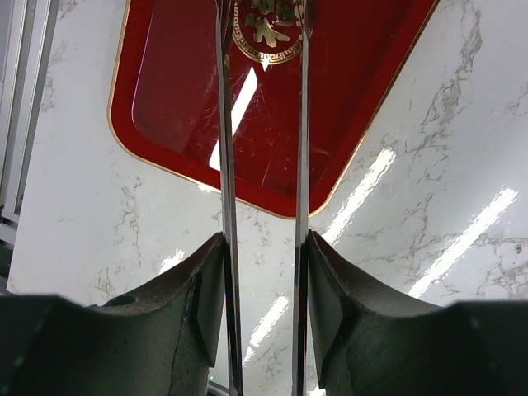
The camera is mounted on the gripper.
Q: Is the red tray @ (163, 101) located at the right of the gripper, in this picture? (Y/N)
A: N
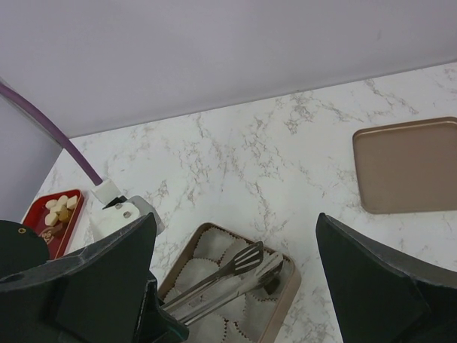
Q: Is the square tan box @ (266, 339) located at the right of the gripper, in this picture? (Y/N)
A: Y
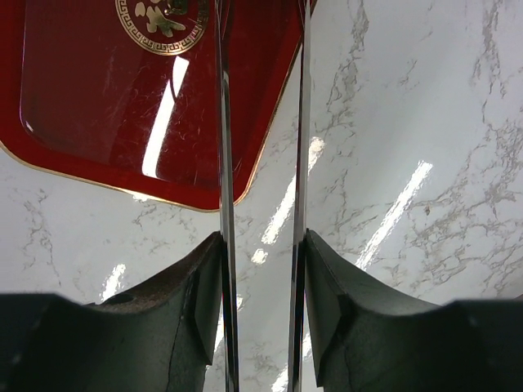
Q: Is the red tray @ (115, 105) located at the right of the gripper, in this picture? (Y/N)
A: N
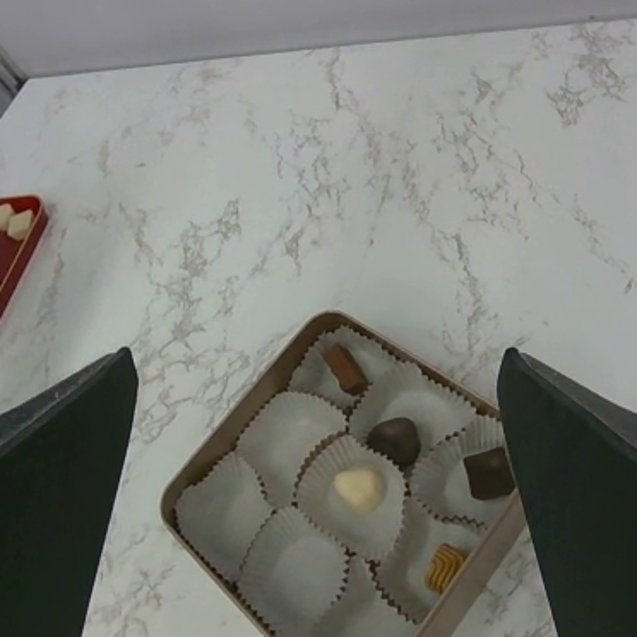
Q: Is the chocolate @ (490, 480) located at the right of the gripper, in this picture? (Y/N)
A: Y
